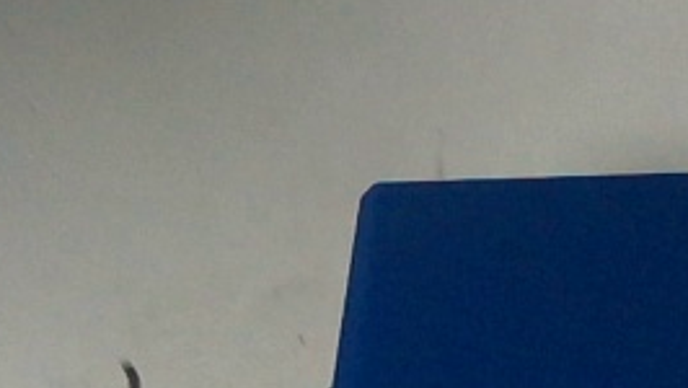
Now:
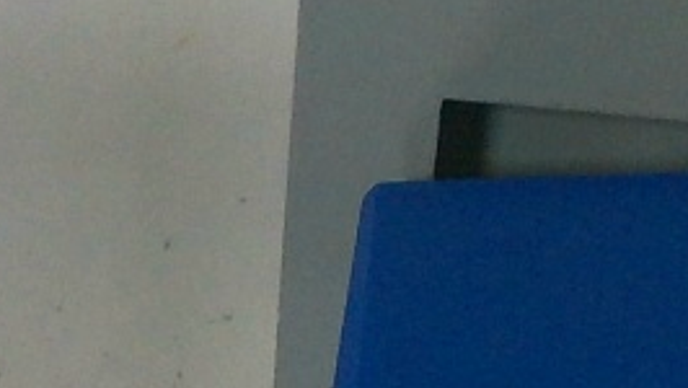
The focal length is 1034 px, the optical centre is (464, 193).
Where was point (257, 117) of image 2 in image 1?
out of view
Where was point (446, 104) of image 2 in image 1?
out of view
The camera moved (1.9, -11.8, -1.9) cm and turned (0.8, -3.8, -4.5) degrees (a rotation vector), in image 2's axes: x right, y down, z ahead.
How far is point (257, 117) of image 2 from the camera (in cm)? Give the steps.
Match in image 1: out of view, so can't triangulate
Depth by eye ~ 21.5 cm
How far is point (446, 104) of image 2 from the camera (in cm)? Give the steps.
Match in image 1: out of view, so can't triangulate
Depth by eye ~ 14.4 cm
